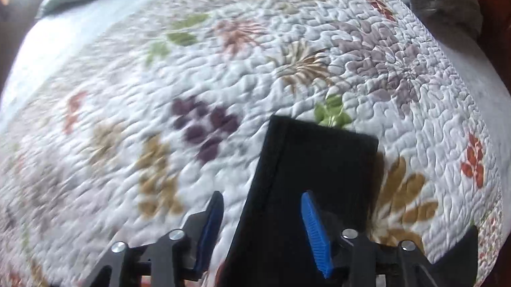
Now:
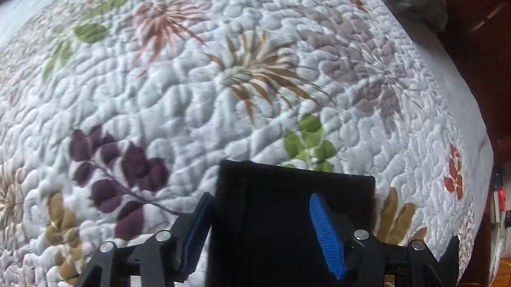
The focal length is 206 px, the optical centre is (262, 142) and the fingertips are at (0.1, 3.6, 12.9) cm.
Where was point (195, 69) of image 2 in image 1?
[260, 65]
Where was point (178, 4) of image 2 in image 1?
[246, 22]
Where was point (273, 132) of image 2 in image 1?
[307, 104]
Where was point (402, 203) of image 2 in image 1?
[411, 171]
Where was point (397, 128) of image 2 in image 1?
[412, 113]
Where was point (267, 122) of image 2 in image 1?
[304, 98]
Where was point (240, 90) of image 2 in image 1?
[288, 79]
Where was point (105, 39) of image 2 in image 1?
[195, 44]
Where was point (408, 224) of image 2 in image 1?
[417, 192]
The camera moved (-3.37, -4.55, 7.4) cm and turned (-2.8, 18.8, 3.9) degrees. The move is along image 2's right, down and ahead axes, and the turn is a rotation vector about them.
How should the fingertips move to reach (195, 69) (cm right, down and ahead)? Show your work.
In image 1: (260, 65)
Lens distortion: small
Without the rotation = (260, 65) rotated by (2.8, -18.8, -3.9) degrees = (183, 51)
Disparity in y = 51 - 69 = -18 px
Pixels from centre = 51 - 142 = -91 px
Depth = (focal length * move down - pixels from centre * move ahead) / disparity = (206 * (-4.55) - (-91) * 7.4) / (-18) = (-937.3 - (-673.4)) / (-18) = -263.9 / (-18) = 14.7 cm
Right of the camera ~ -5.2 cm
Down from the camera ~ -5.7 cm
From the fingertips = (right, down, depth) - fingertips = (-5.2, -5.7, 14.7) - (0.1, 3.6, 12.9) = (-5.3, -9.3, 1.8) cm
Is that point where the fingertips would close? no
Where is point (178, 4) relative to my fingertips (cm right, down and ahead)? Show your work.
In image 1: (246, 22)
Lens distortion: too large to triangulate
Estimated depth ~ 16.3 cm
Right of the camera ~ -8.5 cm
Down from the camera ~ -14.1 cm
From the fingertips = (right, down, depth) - fingertips = (-8.5, -14.1, 16.3) - (0.1, 3.6, 12.9) = (-8.6, -17.7, 3.4) cm
Is that point where the fingertips would close? no
